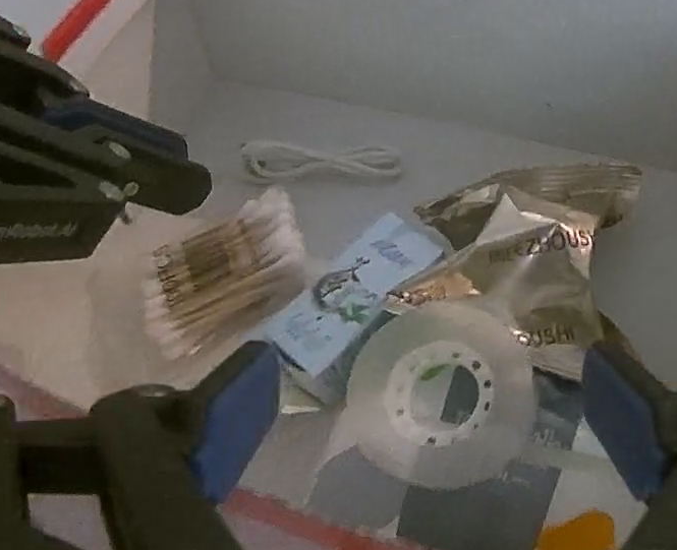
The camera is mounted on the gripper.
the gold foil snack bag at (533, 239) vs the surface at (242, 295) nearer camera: the gold foil snack bag at (533, 239)
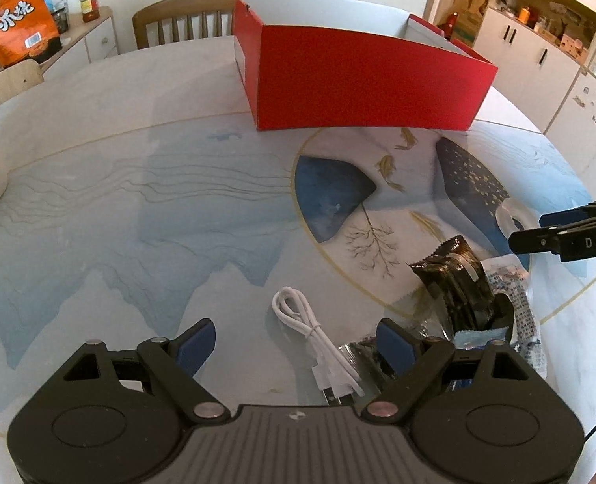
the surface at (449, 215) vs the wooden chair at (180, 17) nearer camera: the surface at (449, 215)
